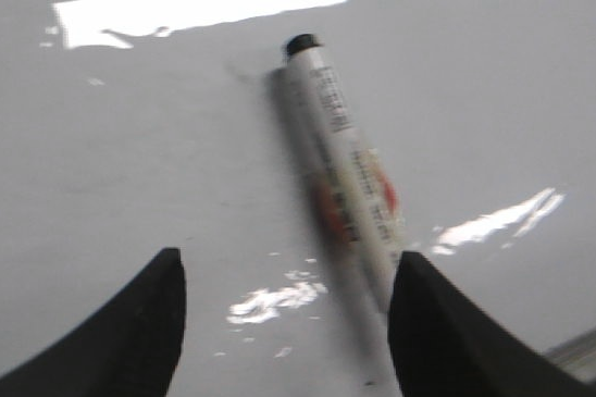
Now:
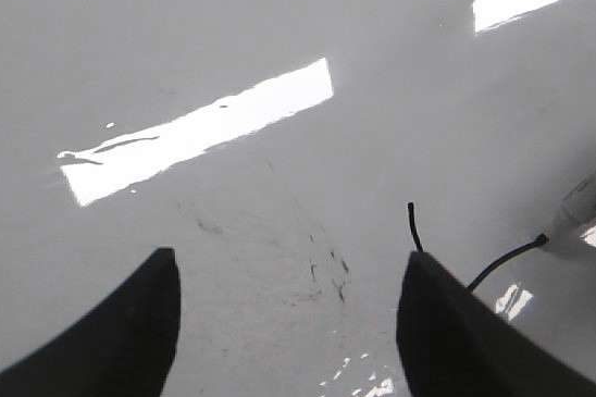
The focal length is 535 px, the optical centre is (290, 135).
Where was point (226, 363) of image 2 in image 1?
[223, 217]
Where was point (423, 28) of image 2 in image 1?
out of view
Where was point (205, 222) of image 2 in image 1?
[230, 66]
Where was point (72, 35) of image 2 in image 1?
out of view
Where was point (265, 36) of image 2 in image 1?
out of view
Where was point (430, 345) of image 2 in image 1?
on the gripper
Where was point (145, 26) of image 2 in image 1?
out of view
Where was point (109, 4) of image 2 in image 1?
out of view
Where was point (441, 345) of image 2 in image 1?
on the gripper
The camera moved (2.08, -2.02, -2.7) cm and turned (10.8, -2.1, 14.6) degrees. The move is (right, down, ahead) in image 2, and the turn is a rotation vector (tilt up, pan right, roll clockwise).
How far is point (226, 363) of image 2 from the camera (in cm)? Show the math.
Match in image 1: (223, 217)
Lens distortion: small
Without the rotation = (223, 217) rotated by (-10.8, 2.1, -14.6) degrees = (277, 336)
Disparity in x = 277 - 226 = 51 px
Pixels from centre = 277 - 290 = -13 px
Depth = (focal length · move right - pixels from centre · move ahead) / disparity = (535 · 2.08 - (-13) · (-2.7)) / 51 = (1112.8 - 35.1) / 51 = 1077.7 / 51 = 21.1 cm
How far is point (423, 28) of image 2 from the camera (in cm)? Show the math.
Match in image 1: out of view, so can't triangulate
Depth ≈ 31.6 cm
